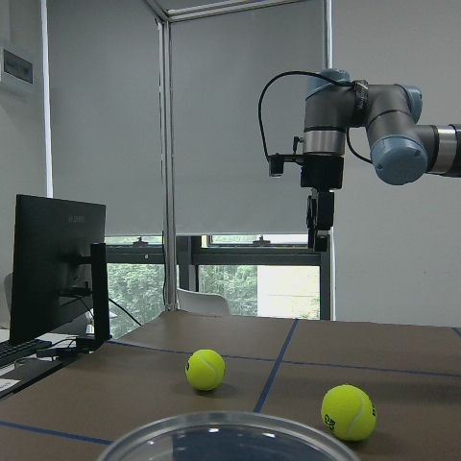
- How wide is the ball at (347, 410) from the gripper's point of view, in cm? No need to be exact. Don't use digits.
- Seven centimetres.
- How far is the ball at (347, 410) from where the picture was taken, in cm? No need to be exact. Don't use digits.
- Fifty-six centimetres.
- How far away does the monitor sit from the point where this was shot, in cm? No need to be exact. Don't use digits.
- One hundred nine centimetres.
